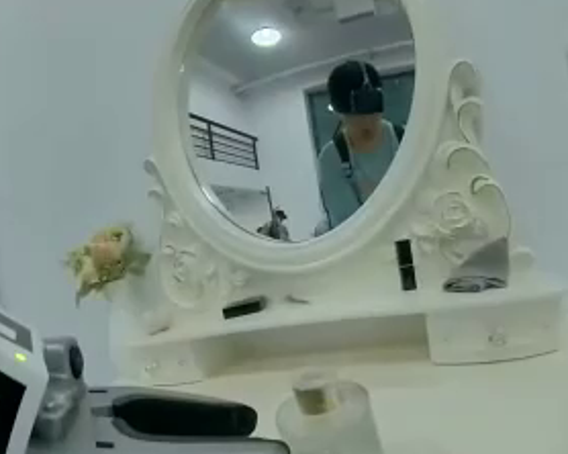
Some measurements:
Locate any container with one point. If it isn't there, say "not visible".

<321, 418>

Please compute the straight-line distance between pixel <513, 152> and pixel <491, 305>. In metres, please. Just the number.

0.257

Estimate the distance between the camera and pixel <272, 377>. In metres, please. Just the number.

0.448

